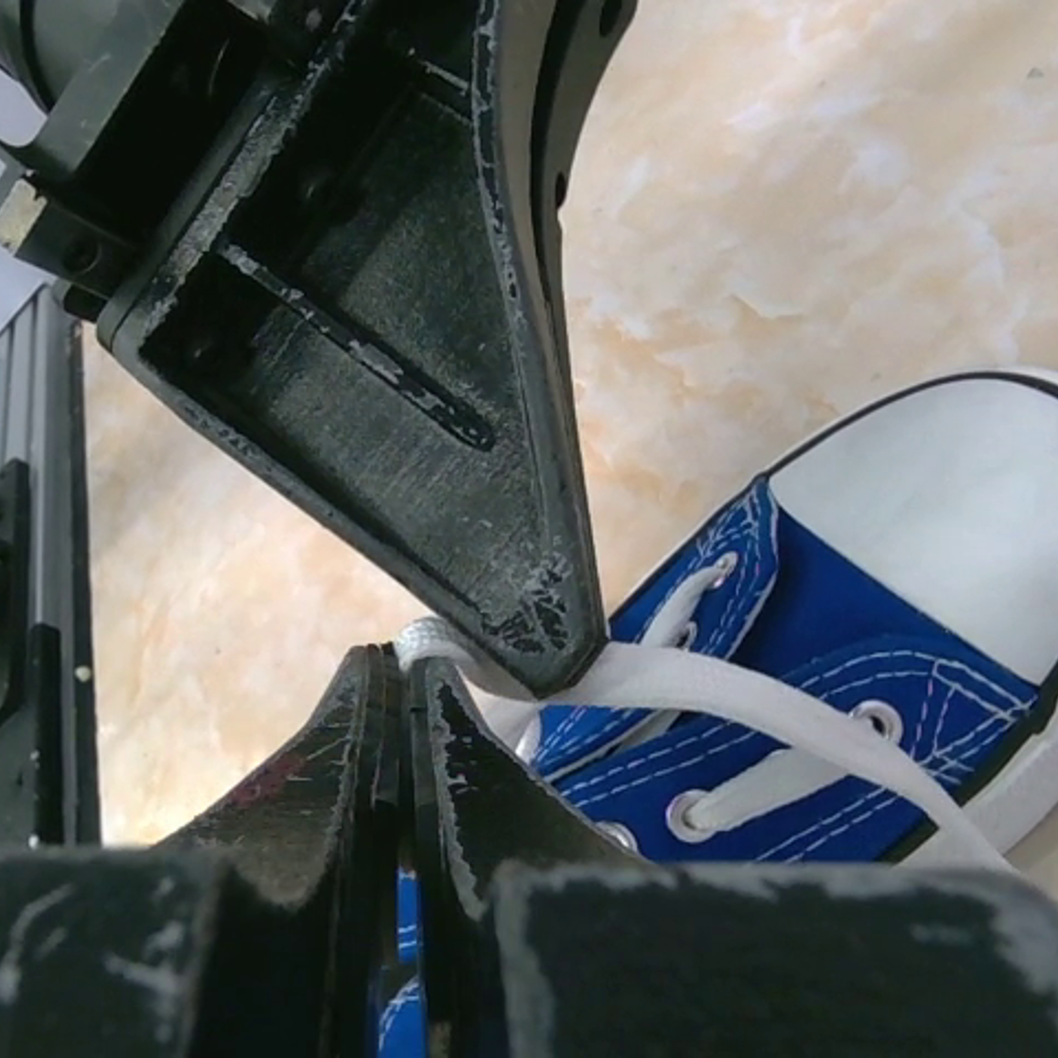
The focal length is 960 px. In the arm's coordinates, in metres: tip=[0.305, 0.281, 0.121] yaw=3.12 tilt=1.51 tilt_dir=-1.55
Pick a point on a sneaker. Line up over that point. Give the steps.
Sneaker: at (893, 629)
Where the gripper would land: (700, 845)
Offset right in the image ≈ 0.060 m
Offset up in the image ≈ 0.015 m
Image right, in the arm's axes = (cos(yaw), sin(yaw)) = (cos(3.12), sin(3.12)) = (-1.000, 0.022)
Image up, in the arm's axes = (-sin(yaw), cos(yaw)) = (-0.022, -1.000)
Move = offset right × image right + offset up × image up = 0.060 × (-1.000, 0.022) + 0.015 × (-0.022, -1.000) = (-0.060, -0.014) m
New position = tip + move = (0.305, 0.281) + (-0.060, -0.014) = (0.245, 0.267) m
Length of the move = √((-0.060)² + (-0.014)²) = 0.062 m
Lined up to begin with (within 0.02 m)? 0.062 ≥ 0.02, so no
